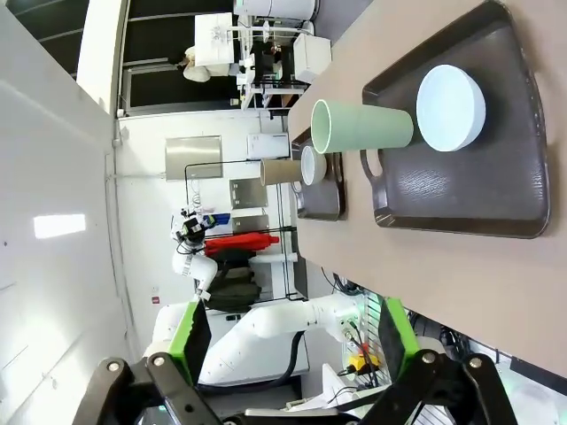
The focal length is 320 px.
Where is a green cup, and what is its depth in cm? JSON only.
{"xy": [361, 127], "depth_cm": 47.0}
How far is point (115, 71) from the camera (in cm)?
441.6
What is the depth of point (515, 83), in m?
0.289
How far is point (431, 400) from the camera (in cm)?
8.7
